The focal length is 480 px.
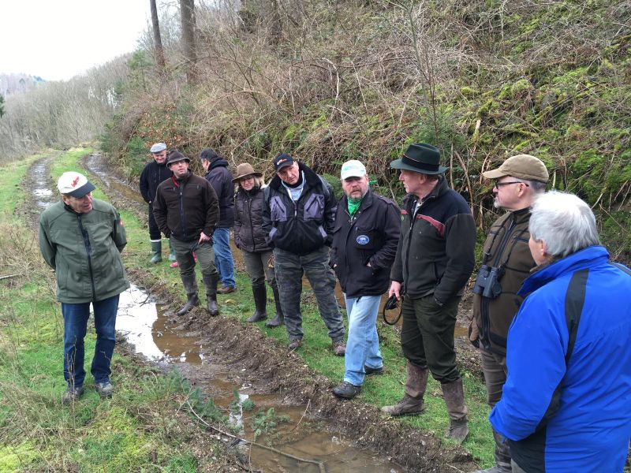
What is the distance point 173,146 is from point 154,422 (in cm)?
1315

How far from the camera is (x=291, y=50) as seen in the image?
44.9 feet

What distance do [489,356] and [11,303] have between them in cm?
711

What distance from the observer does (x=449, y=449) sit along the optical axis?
377 cm

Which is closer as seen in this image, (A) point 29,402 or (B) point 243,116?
(A) point 29,402

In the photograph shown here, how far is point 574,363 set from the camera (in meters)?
2.01

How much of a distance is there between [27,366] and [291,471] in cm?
342

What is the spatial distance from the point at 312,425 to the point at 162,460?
4.50 feet

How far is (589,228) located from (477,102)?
6.89m

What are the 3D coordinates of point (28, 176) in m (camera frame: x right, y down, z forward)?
(-13.95, -2.93, 23.41)

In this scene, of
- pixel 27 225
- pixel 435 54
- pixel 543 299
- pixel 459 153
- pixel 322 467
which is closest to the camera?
pixel 543 299

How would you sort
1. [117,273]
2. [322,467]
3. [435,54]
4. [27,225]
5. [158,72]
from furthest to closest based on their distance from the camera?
1. [158,72]
2. [27,225]
3. [435,54]
4. [117,273]
5. [322,467]

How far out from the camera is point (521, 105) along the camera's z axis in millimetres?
7922

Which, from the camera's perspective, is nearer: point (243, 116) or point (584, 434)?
point (584, 434)

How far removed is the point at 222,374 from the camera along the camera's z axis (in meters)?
5.48

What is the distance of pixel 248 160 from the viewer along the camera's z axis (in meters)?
12.2

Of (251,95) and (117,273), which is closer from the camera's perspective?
(117,273)

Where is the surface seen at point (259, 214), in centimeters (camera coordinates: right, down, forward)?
(-74, -30, 645)

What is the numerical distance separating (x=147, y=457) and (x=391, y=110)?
24.3 ft

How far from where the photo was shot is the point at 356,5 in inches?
562

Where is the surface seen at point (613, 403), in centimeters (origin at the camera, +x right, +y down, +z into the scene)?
(125, 70, 203)

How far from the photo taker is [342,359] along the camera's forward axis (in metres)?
5.50

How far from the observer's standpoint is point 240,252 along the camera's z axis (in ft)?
33.7
